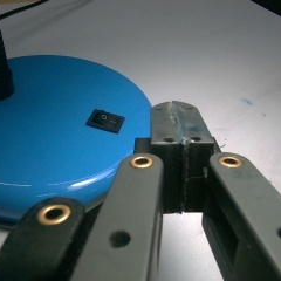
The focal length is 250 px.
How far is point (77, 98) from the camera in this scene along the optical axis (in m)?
0.18

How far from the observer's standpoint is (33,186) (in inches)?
5.10

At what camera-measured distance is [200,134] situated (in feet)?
0.29

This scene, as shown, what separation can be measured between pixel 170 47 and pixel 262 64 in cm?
12.5

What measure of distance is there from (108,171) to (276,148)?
15.5 centimetres

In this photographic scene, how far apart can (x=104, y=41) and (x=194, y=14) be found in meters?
0.19

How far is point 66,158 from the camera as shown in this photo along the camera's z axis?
0.14 meters

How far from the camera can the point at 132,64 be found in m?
0.26

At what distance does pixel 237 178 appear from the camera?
6.8 cm

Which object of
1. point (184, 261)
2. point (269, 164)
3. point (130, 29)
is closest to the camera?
point (184, 261)

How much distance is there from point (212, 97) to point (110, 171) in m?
0.15

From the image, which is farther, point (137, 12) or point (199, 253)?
point (137, 12)

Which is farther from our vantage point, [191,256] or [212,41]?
[212,41]

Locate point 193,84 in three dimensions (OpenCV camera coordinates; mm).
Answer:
(55, -57, 258)

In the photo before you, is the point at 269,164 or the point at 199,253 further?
the point at 269,164

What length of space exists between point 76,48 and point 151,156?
22.0cm

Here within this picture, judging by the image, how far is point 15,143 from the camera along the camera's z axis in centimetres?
14.4

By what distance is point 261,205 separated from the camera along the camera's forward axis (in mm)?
58

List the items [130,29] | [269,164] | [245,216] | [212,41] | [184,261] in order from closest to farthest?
[245,216] < [184,261] < [269,164] < [130,29] < [212,41]

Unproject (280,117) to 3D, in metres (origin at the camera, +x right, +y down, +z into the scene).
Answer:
(0.141, -0.023, 0.246)

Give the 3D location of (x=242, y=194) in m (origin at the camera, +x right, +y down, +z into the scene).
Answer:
(0.026, 0.014, 0.062)

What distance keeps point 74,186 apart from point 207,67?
219 millimetres

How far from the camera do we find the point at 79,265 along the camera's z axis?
0.05m
